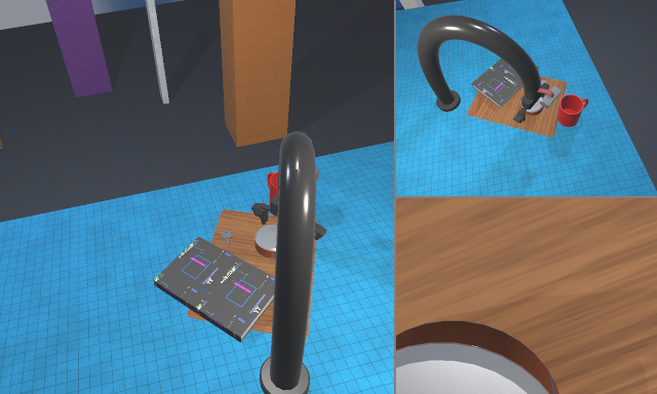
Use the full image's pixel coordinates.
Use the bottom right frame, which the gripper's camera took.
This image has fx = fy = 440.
Give me the direct distance from the point at 555,240 to the point at 655,328. In cm, please. No need to be exact. Format: JSON

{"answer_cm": 5}

Report the depth value at the point at 490,292. In cm, please. No need to be exact. Format: JSON

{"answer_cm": 17}

What's the distance from my viewpoint to the point at 555,240, in cm? No need to be exact. Format: JSON

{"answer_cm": 16}

Measure how far the point at 504,204 and the point at 490,292 are from each other. In cm, please. No need to be exact. Format: JSON

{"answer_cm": 3}

What distance is the point at 655,328 from the camera at, in cm? No need to be exact. Format: JSON

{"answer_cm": 17}

Work out how far the point at 641,334 is from the camera's viewpoint. In cm, please. No need to be exact. Format: JSON

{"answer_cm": 17}

